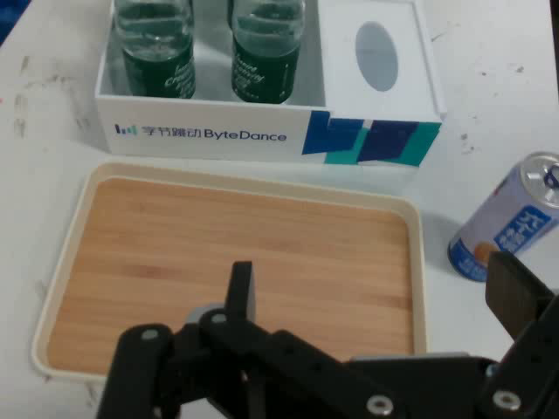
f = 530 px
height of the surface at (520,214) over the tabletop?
Its height is 11.3 cm.
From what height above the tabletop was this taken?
The camera is at 42.2 cm.
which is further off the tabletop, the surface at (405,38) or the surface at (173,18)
It's the surface at (173,18).
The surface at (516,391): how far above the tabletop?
It's 32.8 cm up.
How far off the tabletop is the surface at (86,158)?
It's 0.0 cm up.
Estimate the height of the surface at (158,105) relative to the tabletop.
It's 7.7 cm up.
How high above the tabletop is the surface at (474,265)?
Its height is 2.9 cm.
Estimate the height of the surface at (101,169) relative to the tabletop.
Its height is 1.8 cm.
